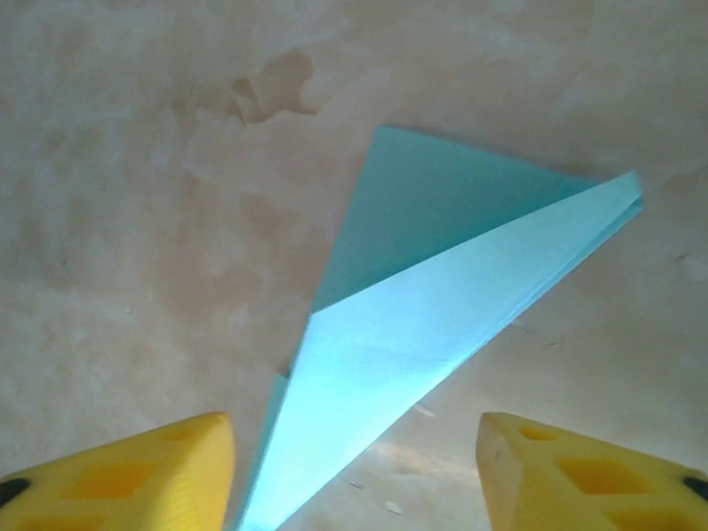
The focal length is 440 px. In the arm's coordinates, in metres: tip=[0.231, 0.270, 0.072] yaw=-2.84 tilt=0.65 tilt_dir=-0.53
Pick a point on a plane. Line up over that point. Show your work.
Plane: at (443, 315)
Where the gripper would land: (435, 378)
Offset right in the picture ≈ 0.004 m
Offset up in the picture ≈ 0.022 m
Picture right, in the arm's axes = (cos(yaw), sin(yaw)) = (cos(-2.84), sin(-2.84)) = (-0.955, -0.297)
Picture up, in the arm's axes = (-sin(yaw), cos(yaw)) = (0.297, -0.955)
Move = offset right × picture right + offset up × picture up = 0.004 × (-0.955, -0.297) + 0.022 × (0.297, -0.955) = (0.003, -0.022) m
Target = tip + move = (0.231, 0.270) + (0.003, -0.022) = (0.234, 0.248) m
Distance to move = √(0.003² + (-0.022)²) = 0.022 m
Already lined up (within 0.02 m)? 0.022 ≥ 0.02, so no
